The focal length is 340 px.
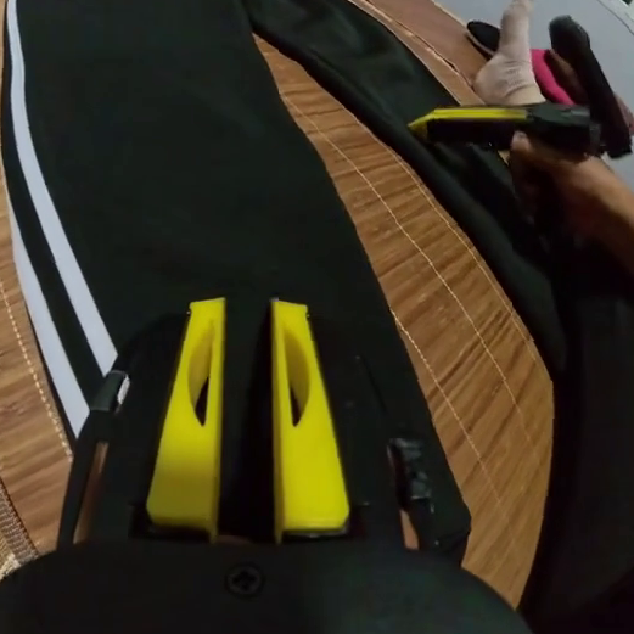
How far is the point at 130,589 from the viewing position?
40 millimetres

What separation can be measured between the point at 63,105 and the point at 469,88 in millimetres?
745

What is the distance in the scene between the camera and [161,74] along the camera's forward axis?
0.827 ft

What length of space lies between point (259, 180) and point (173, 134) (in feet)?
0.262

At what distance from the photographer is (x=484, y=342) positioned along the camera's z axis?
309 millimetres

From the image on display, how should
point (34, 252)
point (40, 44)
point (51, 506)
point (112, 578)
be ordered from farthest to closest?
point (40, 44)
point (34, 252)
point (51, 506)
point (112, 578)

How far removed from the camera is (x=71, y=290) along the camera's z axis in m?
0.160

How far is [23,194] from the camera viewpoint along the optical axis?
0.165m

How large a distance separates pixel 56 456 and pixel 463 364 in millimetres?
300

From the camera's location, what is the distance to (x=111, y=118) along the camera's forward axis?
0.695 feet

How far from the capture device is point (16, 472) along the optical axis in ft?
0.396

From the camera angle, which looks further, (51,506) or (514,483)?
(514,483)

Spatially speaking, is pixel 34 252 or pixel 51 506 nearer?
pixel 51 506

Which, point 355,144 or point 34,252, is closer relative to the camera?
point 34,252

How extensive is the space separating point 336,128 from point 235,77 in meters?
0.119

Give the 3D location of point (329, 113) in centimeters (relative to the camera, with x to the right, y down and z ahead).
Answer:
(2.2, -22.6, 35.0)

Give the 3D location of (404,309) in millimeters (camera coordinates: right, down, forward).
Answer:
(71, -6, 277)

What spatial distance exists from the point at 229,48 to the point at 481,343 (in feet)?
1.338

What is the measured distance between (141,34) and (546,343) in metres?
0.564

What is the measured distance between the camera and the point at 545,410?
32.6cm

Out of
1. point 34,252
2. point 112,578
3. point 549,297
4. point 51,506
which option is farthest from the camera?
point 549,297

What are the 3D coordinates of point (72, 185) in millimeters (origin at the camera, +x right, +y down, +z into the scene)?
(-160, -90, 180)

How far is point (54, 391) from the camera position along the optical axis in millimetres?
143
